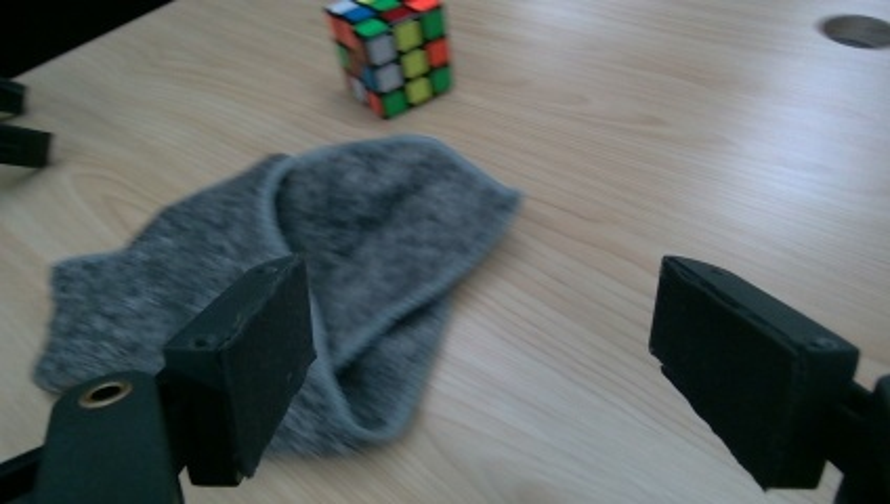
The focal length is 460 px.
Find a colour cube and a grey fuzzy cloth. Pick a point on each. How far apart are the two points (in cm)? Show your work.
Colour cube: pixel (391, 38), depth ≈ 26.6 cm
Grey fuzzy cloth: pixel (391, 215), depth ≈ 21.9 cm
Offset in the image plane ≈ 10.7 cm
Depth offset = 26.6 - 21.9 = 4.7 cm
Straight-line distance = √(offset in the image plane² + depth offset²) = √(10.7² + 4.7²) = 11.7 cm
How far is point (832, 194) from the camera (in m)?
0.230
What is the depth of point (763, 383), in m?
0.065
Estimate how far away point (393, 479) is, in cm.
16.5
